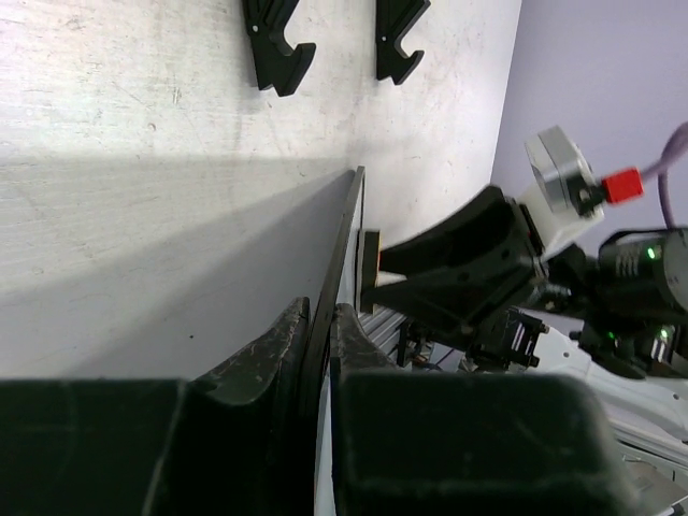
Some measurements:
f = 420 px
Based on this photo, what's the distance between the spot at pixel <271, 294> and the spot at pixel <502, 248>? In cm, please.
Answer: 16.4 cm.
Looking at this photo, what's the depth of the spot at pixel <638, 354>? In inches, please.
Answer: 13.4 in.
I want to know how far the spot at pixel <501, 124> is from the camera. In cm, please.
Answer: 75.6 cm.
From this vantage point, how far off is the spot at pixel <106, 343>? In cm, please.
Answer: 20.3 cm.
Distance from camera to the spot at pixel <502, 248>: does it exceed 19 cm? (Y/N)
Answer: Y.
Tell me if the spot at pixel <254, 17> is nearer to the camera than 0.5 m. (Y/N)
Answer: Y.
